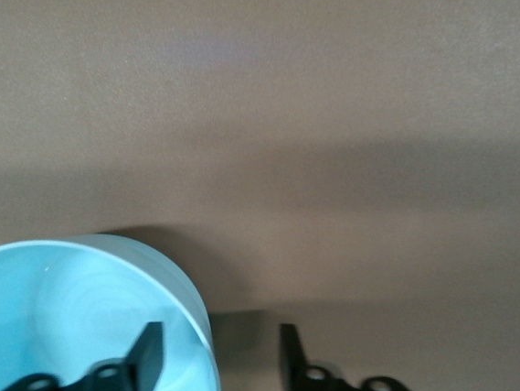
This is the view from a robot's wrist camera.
Along the approach axis only, how far from the fingertips to the blue bowl at pixel [61, 320]? I need it in inches. Use a full sentence.
Looking down the gripper's axis, the fingertips are behind the blue bowl at pixel [61, 320] by 0.4 inches.

What would it take, sideways and vertically, for the arm to point at the blue bowl at pixel [61, 320]? I need it in inches. Use a full sentence.
Aiming the tool tip at the blue bowl at pixel [61, 320] without moving forward requires 3.2 inches to the left and 0.2 inches up.

